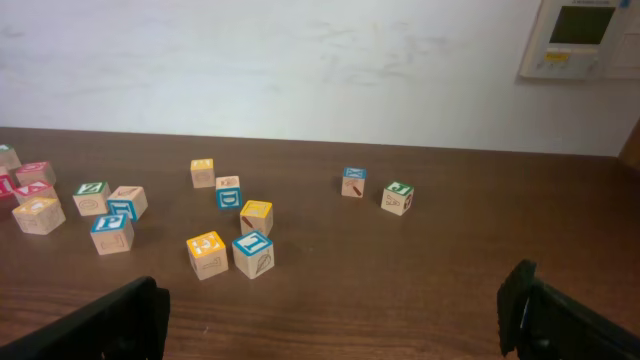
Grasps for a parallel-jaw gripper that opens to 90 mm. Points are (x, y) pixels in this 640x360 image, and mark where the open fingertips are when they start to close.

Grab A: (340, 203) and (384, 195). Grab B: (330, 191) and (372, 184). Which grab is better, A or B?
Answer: B

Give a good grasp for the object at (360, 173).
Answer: [[335, 186], [369, 188]]

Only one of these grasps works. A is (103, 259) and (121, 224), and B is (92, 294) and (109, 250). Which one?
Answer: A

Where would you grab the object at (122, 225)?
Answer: [[88, 242], [141, 237]]

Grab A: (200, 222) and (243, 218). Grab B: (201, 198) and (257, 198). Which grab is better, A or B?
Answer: B

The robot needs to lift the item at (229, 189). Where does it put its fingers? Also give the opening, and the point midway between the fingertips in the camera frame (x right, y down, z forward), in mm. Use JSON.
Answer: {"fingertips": [[210, 199], [248, 196]], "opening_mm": 51, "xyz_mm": [-119, 27, 443]}

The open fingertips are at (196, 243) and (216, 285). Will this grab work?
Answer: Yes

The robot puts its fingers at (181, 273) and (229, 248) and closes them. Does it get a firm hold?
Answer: Yes

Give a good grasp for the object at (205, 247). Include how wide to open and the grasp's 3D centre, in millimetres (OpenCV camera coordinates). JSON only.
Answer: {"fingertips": [[179, 287], [227, 239]], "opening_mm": 77, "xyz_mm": [-116, 86, 337]}

